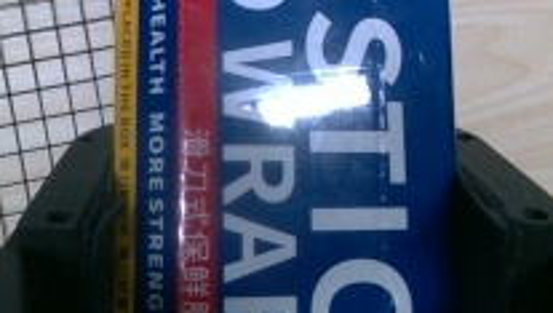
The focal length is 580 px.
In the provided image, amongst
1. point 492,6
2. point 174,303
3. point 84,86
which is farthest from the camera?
point 492,6

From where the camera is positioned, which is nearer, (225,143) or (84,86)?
(225,143)

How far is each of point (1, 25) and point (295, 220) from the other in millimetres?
212

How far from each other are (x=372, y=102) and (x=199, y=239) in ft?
0.103

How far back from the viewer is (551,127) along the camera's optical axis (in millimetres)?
291

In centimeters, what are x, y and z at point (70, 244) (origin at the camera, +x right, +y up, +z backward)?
(-2.5, -1.1, -6.9)

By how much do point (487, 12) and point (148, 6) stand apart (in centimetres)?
23.7

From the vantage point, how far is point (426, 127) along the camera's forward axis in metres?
0.086

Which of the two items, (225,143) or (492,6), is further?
(492,6)

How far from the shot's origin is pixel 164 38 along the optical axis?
7.9 cm

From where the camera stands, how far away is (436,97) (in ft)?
0.286

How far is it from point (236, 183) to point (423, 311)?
0.103 feet

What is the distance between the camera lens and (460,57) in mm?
281

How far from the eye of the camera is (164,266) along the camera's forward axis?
0.250 ft

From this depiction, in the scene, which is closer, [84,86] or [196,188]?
[196,188]

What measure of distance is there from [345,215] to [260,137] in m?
0.016

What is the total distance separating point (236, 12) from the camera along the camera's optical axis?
81 mm

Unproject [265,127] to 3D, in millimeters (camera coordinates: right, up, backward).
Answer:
(-2, 4, -80)

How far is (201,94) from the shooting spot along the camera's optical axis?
7.9cm

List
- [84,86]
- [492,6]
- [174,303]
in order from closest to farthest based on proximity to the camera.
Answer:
1. [174,303]
2. [84,86]
3. [492,6]

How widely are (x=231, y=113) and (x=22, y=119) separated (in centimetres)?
19.7

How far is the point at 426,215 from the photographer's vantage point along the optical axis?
0.085 m

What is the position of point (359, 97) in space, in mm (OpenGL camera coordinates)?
(12, 8, -84)
